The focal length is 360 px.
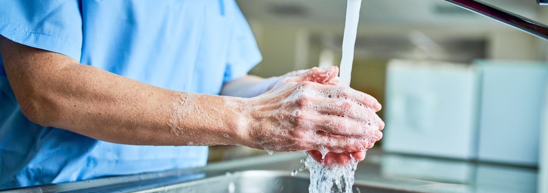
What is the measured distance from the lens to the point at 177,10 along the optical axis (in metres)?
0.64

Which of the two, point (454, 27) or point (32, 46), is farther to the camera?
point (454, 27)

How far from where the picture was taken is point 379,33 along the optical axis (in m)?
5.04

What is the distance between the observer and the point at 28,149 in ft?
1.74

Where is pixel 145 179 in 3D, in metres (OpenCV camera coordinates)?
(-0.21, 0.14, 0.59)

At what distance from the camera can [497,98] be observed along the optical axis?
67.4 inches

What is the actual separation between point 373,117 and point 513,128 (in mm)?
1605

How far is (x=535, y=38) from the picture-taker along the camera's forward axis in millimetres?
4039

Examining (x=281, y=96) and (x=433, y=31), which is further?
(x=433, y=31)

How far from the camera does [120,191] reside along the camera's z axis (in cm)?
50

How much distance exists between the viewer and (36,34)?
1.38 feet

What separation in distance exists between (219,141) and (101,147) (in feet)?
0.83

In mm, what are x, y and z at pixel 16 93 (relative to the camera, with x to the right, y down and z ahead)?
(-310, -3, 430)

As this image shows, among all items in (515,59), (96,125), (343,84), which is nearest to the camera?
(96,125)

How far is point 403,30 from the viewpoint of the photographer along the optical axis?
15.3ft

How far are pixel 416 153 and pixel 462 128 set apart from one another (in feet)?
0.91

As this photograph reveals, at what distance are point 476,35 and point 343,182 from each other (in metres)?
5.14

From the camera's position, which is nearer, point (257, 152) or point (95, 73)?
point (95, 73)

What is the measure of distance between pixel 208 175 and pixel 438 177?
603 mm

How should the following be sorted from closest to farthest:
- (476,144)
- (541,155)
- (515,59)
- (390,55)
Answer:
(541,155), (476,144), (515,59), (390,55)

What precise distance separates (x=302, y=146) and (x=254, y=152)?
4.33 m

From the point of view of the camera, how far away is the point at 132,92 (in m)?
0.40

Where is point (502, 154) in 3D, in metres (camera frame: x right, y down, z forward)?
(1.07, 0.27, 1.66)
